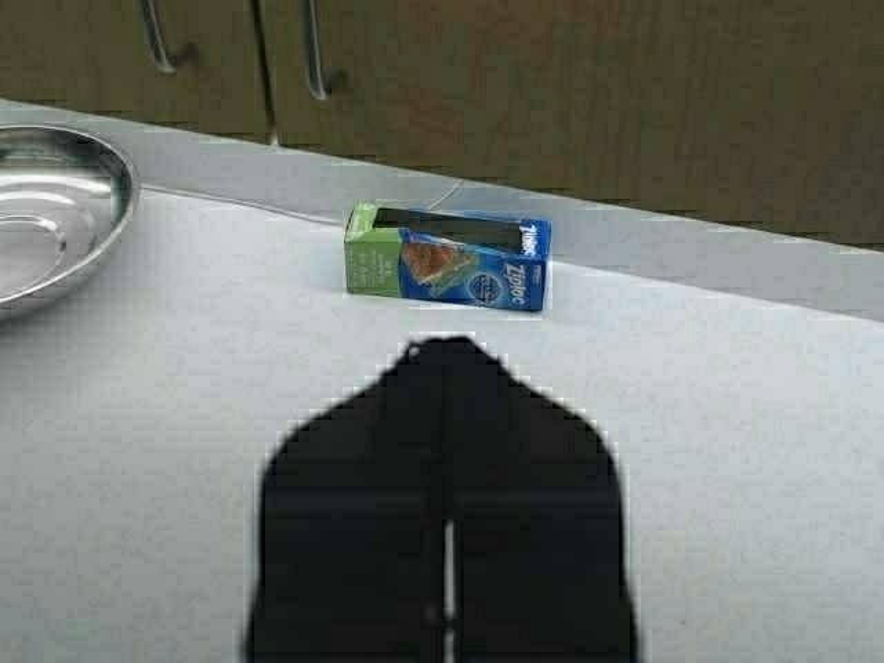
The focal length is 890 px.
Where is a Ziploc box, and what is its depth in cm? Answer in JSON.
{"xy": [474, 258], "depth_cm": 73.6}
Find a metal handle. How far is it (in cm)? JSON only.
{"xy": [167, 62], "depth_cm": 38.9}
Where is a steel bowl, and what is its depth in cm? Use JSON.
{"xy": [69, 187], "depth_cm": 82.3}
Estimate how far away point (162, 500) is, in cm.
62.3
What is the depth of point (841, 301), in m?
0.74
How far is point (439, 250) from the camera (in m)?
0.74
